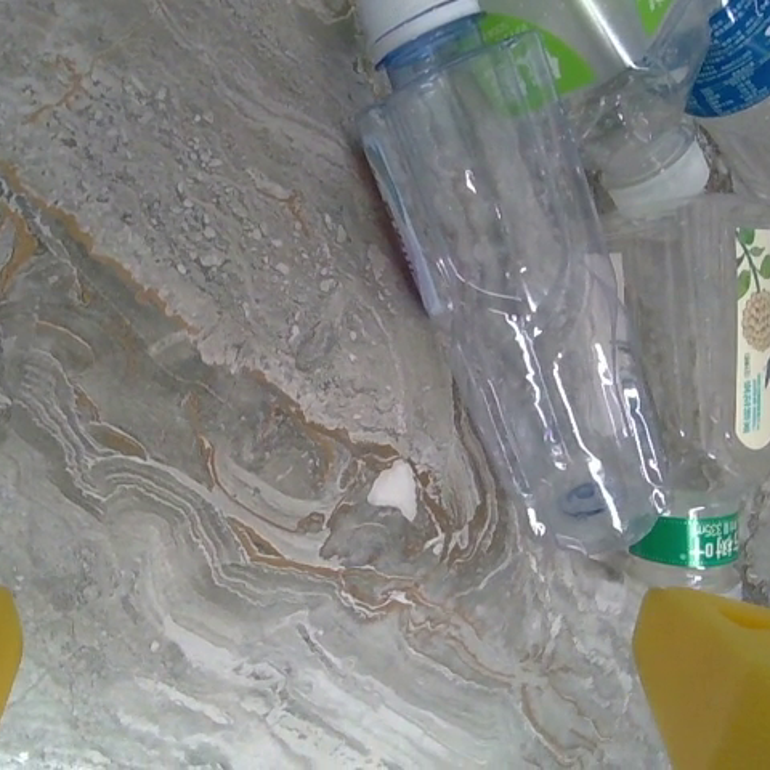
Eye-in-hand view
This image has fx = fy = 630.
- Tracing a straight line with your finger from the blue label near column 762, row 39 toward the blue-labelled bottle near column 470, row 145, do you move right or left?
- Left
- Rotate this picture by 180°. Which side is the blue label near column 762, row 39 on relative to the blue-labelled bottle near column 470, row 145, right or left?
- Left
